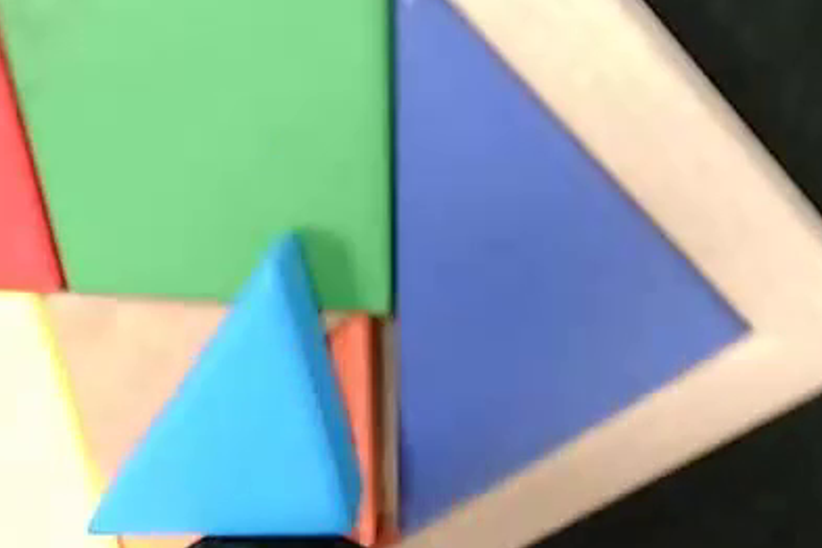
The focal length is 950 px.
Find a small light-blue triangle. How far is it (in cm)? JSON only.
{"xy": [252, 452], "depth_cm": 10.9}
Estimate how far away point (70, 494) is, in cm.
13.3
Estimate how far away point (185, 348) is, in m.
0.11
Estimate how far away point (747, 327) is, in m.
0.10
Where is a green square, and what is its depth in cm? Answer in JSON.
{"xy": [199, 70], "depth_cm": 8.9}
